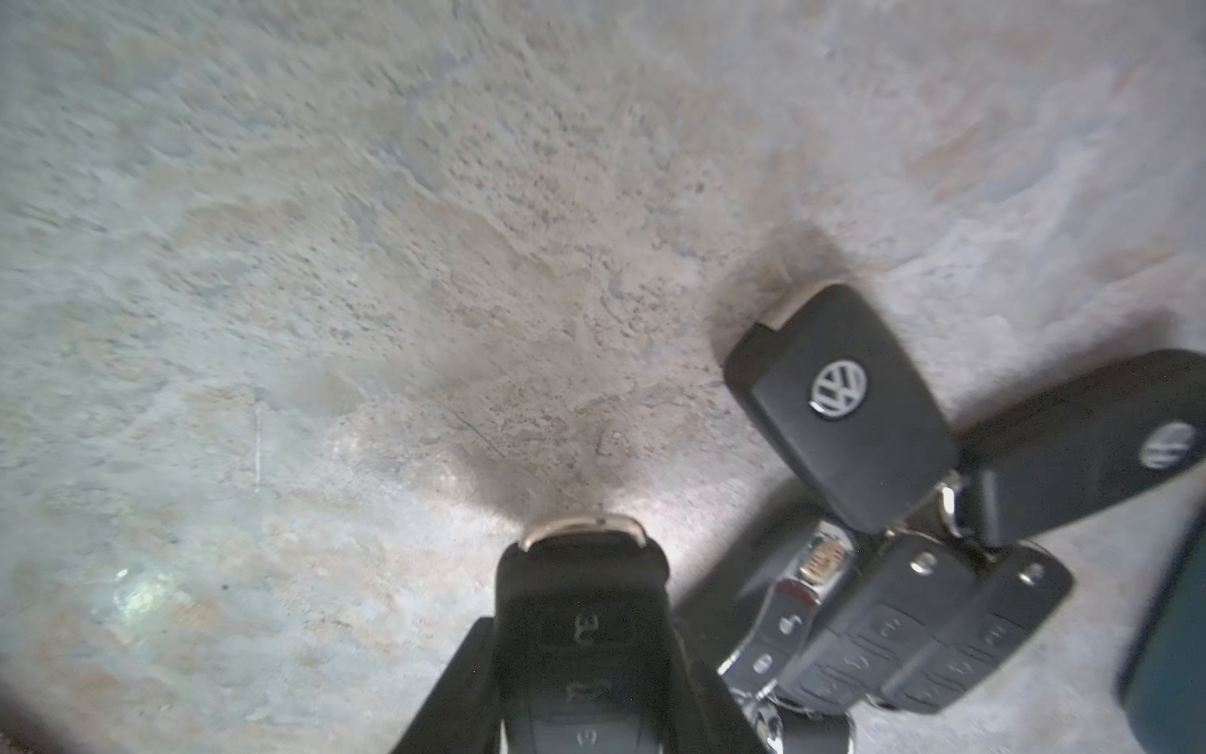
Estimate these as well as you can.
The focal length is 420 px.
Operator: length the black car key seen at (823, 378) please
Reply in plain English.
Robot: About 59 millimeters, I think.
